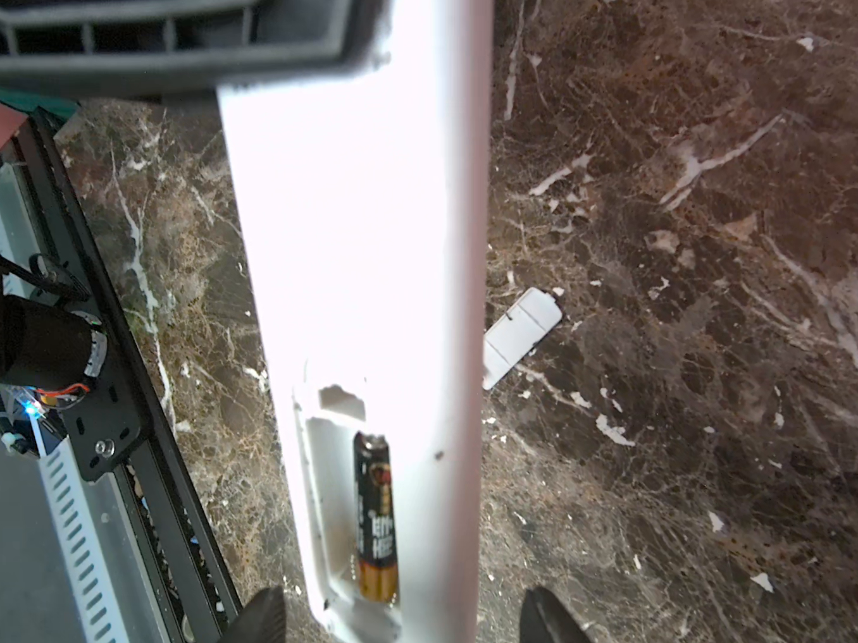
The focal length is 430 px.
* **TCP advance needed to reach the battery at (x=373, y=463):** 1.0 cm
* **fingertip-to-battery at (x=373, y=463) lateral offset:** left: 0.4 cm
* **wrist-cam vertical offset from the tool axis to the battery at (x=373, y=463):** up: 3.1 cm
